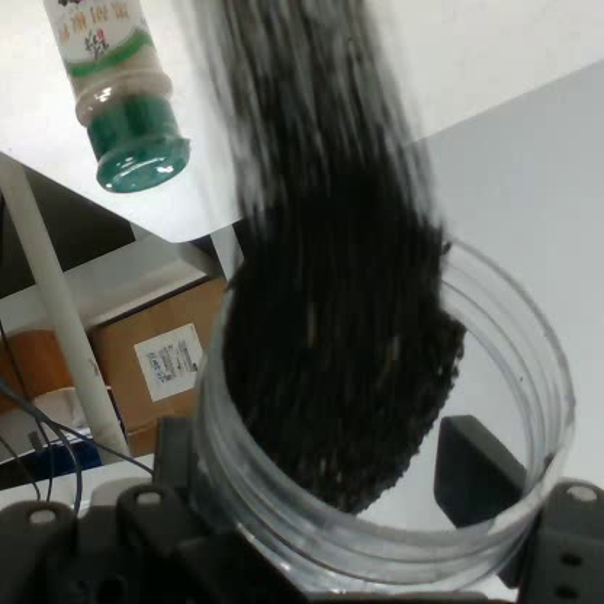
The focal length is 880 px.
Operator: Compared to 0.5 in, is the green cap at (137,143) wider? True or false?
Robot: true
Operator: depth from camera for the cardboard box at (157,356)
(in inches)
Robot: 52.4
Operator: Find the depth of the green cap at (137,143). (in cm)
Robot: 31.8
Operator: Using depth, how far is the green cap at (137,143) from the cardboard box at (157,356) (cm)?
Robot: 101.6
